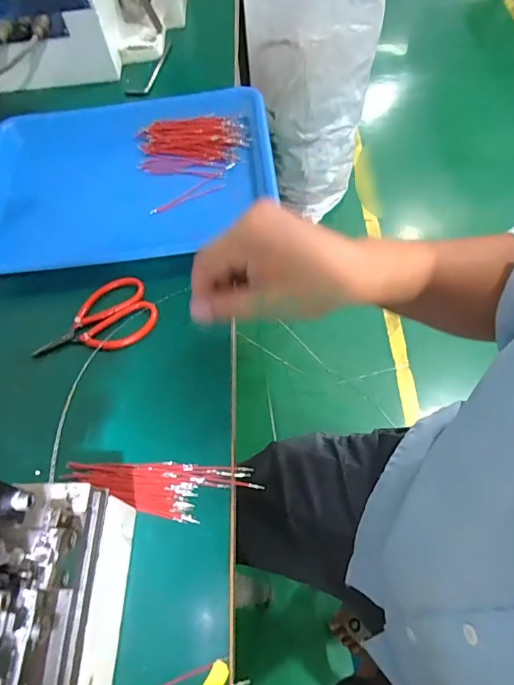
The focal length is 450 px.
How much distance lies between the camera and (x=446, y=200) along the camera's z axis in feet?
5.161

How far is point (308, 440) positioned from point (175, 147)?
1.311 feet

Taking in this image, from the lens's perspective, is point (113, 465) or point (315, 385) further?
point (315, 385)

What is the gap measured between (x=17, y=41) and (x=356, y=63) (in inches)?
32.87

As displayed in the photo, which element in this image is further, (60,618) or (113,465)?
(113,465)

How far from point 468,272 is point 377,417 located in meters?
0.831

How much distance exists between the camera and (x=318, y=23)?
0.997 m

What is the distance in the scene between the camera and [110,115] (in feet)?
1.846

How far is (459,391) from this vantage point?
1108mm

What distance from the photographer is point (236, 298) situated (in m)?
0.307

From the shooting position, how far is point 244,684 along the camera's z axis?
280mm

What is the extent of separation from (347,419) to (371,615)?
2.284 feet

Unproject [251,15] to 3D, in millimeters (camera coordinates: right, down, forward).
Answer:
(-12, -729, 1027)

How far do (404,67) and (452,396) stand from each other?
162.1cm

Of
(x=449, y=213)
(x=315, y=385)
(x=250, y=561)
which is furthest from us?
(x=449, y=213)

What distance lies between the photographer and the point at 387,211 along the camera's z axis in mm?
1592

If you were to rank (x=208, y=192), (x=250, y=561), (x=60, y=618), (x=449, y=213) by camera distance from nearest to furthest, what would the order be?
1. (x=60, y=618)
2. (x=208, y=192)
3. (x=250, y=561)
4. (x=449, y=213)

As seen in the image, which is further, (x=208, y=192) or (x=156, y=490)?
(x=208, y=192)

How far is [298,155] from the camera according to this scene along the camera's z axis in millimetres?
1347

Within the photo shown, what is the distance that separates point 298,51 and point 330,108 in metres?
0.195

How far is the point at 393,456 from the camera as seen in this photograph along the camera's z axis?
48.4 cm

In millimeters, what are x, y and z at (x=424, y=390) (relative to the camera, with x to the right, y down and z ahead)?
(423, 122, 1137)

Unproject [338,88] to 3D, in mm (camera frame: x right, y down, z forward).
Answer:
(211, -655, 1180)
